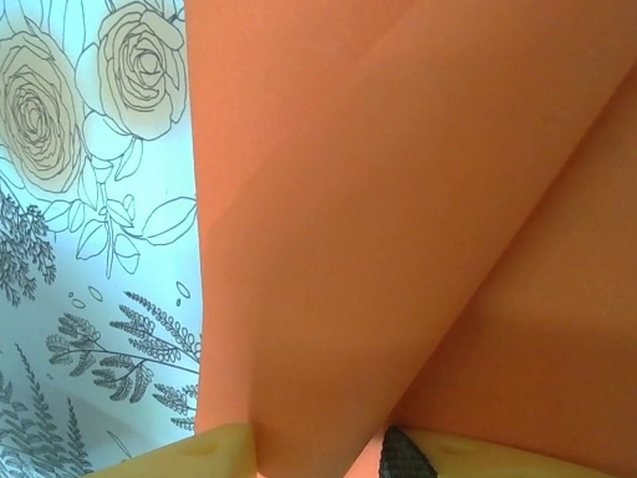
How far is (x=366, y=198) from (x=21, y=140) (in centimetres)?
10.2

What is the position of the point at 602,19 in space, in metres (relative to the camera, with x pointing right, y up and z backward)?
(0.034, 0.026, -0.057)

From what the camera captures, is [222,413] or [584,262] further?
[222,413]

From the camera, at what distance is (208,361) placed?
0.355 ft

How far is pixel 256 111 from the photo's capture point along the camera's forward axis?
84 mm

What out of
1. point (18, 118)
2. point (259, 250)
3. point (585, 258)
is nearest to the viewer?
point (585, 258)

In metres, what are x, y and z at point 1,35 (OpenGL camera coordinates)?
(-0.077, 0.050, -0.121)

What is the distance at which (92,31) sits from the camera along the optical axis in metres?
0.10

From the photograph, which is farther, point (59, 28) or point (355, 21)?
point (59, 28)

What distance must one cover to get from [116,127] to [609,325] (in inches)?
3.96

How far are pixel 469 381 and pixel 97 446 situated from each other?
0.417ft

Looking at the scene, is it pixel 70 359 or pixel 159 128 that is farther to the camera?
pixel 70 359

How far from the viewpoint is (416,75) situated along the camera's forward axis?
0.07 metres

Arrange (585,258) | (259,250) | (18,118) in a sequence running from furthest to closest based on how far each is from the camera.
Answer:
1. (18,118)
2. (259,250)
3. (585,258)

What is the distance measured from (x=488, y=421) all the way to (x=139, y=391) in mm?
93

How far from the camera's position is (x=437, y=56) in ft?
0.21

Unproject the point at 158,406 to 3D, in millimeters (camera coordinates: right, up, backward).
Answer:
(-42, -44, -127)

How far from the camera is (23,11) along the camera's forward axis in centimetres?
11.4

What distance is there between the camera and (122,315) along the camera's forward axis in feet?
0.41

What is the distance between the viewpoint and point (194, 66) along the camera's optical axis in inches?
3.53

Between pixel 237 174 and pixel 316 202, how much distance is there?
0.02 m

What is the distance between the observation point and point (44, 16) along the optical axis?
0.362 feet

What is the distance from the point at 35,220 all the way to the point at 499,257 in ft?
0.40
